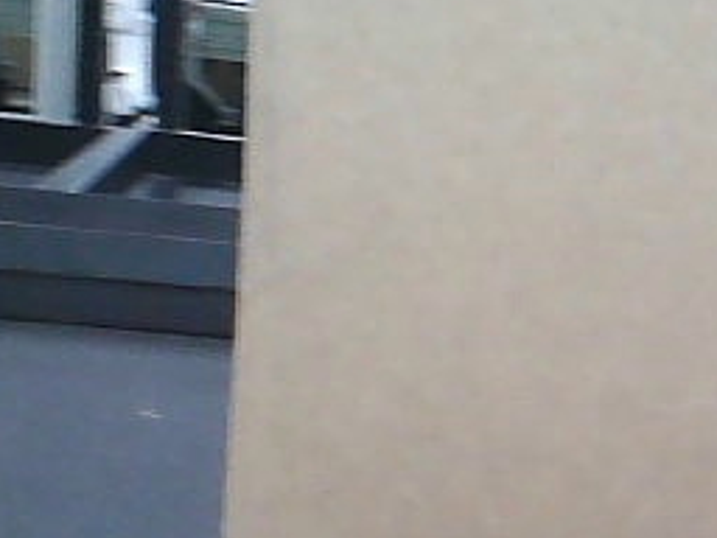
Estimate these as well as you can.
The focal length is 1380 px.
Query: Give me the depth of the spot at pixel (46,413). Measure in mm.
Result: Around 882 millimetres.
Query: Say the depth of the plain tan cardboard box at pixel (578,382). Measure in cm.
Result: Around 9.3 centimetres.
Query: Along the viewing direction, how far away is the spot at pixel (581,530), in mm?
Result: Around 91 millimetres.
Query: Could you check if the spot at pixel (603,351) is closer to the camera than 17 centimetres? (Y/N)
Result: Y.
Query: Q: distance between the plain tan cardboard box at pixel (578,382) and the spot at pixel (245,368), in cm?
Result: Around 2.3 centimetres.
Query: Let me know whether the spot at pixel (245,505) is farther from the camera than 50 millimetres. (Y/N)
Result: Y.
